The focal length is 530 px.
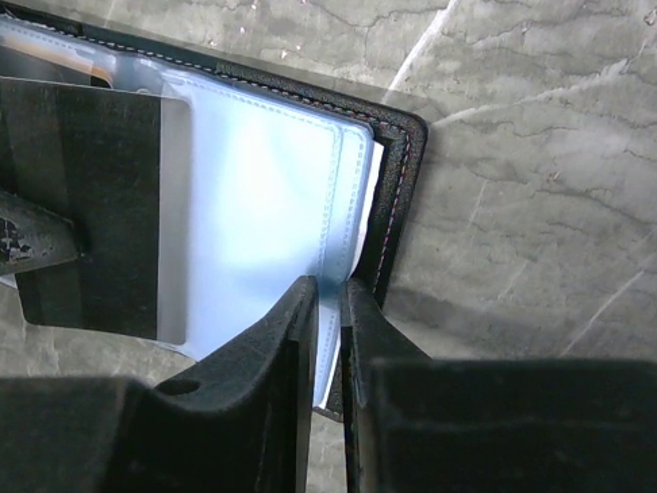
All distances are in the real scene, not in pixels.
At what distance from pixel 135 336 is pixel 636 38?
16.7 cm

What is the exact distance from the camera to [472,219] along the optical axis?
135 millimetres

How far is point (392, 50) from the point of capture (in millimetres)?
125

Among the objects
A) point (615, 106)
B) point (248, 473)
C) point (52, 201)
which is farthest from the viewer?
point (52, 201)

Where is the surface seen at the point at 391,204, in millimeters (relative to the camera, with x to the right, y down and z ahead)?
(16, -11, 137)

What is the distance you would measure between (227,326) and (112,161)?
61 millimetres

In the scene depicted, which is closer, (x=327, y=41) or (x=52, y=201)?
(x=327, y=41)

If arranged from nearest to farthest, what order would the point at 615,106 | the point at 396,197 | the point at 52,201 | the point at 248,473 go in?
the point at 248,473, the point at 615,106, the point at 396,197, the point at 52,201

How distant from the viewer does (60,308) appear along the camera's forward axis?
0.579 feet

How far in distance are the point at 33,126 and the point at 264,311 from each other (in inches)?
3.24

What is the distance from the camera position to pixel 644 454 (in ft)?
0.099

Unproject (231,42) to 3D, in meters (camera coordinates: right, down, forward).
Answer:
(-0.025, -0.053, 0.138)

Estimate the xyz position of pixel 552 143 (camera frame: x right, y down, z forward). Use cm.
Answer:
(5.2, -2.4, 12.1)

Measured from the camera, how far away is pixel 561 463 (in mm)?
30

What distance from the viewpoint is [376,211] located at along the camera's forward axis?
0.139 meters

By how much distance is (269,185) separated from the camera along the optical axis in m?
0.145

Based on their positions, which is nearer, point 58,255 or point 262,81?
point 262,81

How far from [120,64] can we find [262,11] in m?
0.043

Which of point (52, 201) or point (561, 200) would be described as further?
point (52, 201)

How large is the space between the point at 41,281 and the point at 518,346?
0.480 ft

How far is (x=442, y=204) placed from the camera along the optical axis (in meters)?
0.136

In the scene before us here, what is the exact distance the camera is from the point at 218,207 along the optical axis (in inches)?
6.07

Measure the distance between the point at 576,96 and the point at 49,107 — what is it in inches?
5.23
